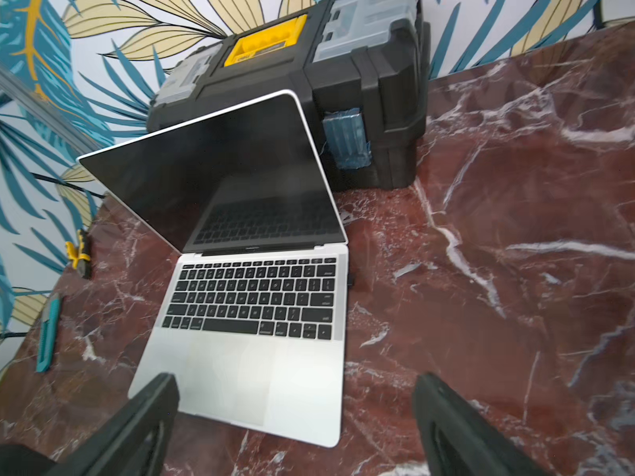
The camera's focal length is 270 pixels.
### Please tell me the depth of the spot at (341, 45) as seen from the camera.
About 29 centimeters.

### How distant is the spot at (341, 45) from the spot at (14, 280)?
roughly 80 centimeters

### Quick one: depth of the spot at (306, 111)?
30 centimeters or so.

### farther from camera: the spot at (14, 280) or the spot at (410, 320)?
It's the spot at (14, 280).

